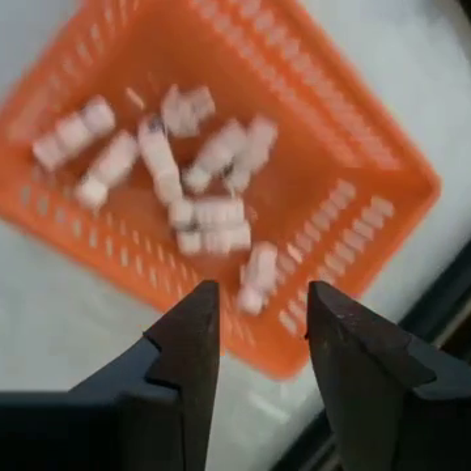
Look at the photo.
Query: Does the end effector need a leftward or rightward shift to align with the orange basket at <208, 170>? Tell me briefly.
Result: The orange basket at <208, 170>? left.
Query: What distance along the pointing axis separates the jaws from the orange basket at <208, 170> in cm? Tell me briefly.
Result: 9.4 cm along the approach axis.
